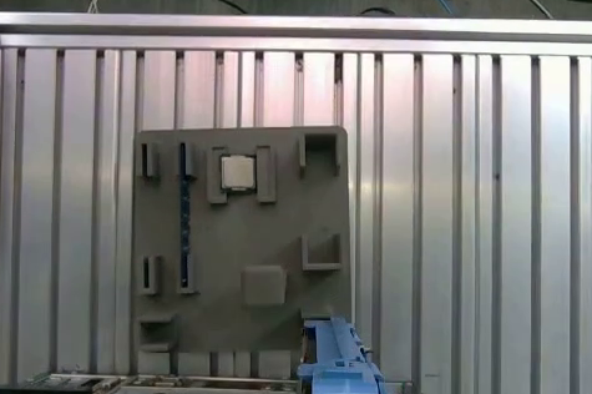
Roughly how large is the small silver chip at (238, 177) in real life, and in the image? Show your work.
True size ≈ 3.2 cm
Edges: (238, 156), (238, 190)
Size in the image = 190 - 156 = 34 px
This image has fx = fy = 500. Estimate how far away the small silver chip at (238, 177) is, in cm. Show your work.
Distance from the camera = focal length × true size / size in the image = 500 × 3.2 / 34 = 47.1 cm
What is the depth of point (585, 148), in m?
0.498
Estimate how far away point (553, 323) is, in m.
0.494
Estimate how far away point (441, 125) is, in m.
0.498
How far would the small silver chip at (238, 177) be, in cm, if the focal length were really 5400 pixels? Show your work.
Distance from the camera = focal length × true size / size in the image = 5400 × 3.2 / 34 = 508.2 cm
